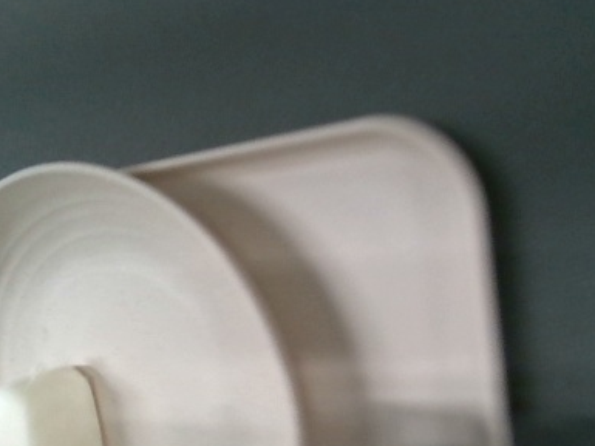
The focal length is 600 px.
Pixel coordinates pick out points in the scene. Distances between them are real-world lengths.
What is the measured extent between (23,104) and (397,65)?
0.175 meters

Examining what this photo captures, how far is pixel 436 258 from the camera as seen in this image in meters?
0.191

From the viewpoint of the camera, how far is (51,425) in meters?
0.245

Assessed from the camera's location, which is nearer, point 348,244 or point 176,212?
point 348,244

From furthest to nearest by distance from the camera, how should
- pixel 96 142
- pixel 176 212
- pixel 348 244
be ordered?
pixel 96 142
pixel 176 212
pixel 348 244

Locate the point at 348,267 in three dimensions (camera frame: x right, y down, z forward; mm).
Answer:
(18, 16, 206)

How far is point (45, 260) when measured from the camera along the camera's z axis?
271mm

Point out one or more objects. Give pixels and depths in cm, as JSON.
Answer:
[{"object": "plate", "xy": [133, 318], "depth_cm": 25.1}]

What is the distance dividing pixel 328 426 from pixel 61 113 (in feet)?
0.577

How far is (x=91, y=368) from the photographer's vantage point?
0.263 metres

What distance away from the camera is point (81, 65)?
0.262 metres

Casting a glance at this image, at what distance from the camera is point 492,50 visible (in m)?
0.186

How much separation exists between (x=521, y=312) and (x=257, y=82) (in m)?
0.122

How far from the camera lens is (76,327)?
26.6cm

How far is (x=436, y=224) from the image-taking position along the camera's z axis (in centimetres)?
19.0

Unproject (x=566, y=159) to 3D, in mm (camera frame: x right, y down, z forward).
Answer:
(80, -19, 177)

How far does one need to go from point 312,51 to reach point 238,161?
47 millimetres

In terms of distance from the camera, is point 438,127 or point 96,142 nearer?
point 438,127
